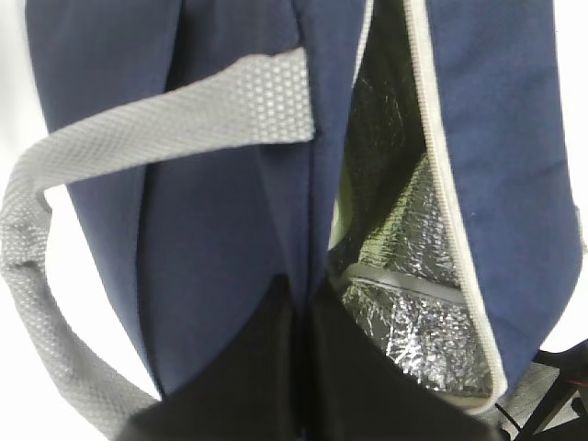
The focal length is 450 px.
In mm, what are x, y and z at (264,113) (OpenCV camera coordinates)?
(-7, -21, 102)

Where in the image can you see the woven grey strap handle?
[175,115]

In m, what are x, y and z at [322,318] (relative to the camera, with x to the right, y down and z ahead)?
(0.006, 0.023, 0.094)

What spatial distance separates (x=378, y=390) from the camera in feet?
0.222

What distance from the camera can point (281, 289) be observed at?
0.351ft

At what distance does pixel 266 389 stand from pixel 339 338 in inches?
0.88

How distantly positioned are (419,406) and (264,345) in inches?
1.16

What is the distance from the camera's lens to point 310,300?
0.102 m

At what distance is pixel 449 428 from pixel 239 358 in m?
0.035

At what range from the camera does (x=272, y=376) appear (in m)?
0.072

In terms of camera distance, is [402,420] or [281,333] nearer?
[402,420]

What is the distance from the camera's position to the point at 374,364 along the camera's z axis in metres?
0.077

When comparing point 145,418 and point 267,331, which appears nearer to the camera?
point 145,418

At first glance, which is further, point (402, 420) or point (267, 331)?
point (267, 331)

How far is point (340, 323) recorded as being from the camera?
0.300 ft

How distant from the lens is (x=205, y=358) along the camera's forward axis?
0.148m

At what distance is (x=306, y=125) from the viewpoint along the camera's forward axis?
10.3 cm
